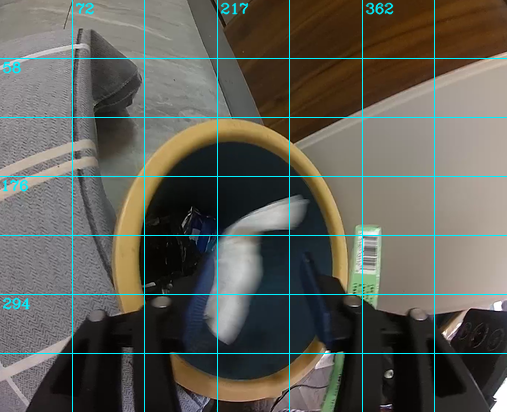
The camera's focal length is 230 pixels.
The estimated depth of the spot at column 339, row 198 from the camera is thirty centimetres.
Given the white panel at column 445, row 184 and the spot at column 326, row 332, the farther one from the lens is the white panel at column 445, row 184.
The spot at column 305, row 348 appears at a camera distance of twenty centimetres.
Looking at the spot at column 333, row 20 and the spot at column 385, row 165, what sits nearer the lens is the spot at column 385, row 165.
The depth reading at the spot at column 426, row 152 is twenty centimetres.
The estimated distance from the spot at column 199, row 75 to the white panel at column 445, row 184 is sixty centimetres.
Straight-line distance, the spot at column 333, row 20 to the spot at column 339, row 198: thirty-four centimetres.
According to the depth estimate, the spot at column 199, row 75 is fifty-three centimetres from the camera.
